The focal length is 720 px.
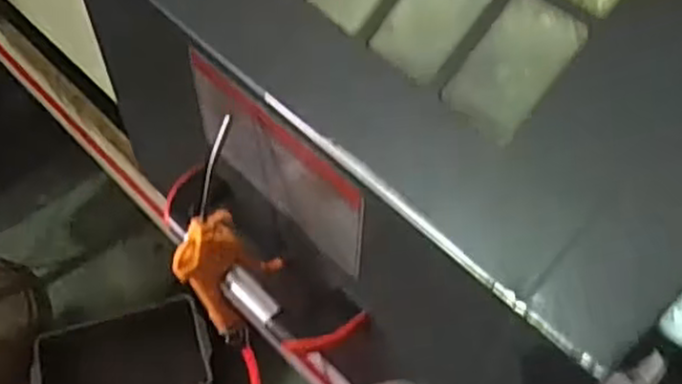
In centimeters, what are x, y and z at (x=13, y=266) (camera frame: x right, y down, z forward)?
(-75.8, 17.4, 167.6)

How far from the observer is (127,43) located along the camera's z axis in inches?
28.03

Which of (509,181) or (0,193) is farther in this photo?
(0,193)

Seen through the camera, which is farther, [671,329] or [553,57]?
[671,329]

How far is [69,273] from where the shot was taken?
168.8cm

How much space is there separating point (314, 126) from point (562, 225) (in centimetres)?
17.7

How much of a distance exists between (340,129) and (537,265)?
15.6 centimetres

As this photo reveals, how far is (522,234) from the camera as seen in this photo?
425 millimetres

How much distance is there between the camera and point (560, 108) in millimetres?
421

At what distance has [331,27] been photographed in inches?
19.63

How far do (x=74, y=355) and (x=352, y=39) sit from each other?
1193 mm

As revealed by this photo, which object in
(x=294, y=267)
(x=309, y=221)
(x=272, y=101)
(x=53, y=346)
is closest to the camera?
(x=272, y=101)

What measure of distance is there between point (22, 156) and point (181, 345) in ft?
2.42

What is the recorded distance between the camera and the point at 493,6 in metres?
0.45

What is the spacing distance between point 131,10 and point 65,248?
1260mm

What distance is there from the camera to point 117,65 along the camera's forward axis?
2.422ft

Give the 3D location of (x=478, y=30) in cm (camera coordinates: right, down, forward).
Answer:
(8.6, -10.2, 45.4)

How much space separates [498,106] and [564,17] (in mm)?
66

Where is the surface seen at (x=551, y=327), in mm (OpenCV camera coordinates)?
(119, 76, 408)

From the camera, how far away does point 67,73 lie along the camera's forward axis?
3.315 feet

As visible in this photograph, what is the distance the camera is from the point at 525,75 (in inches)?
17.10

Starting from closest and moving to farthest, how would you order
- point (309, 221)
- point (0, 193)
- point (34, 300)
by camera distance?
point (309, 221)
point (34, 300)
point (0, 193)

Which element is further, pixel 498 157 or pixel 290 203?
pixel 290 203
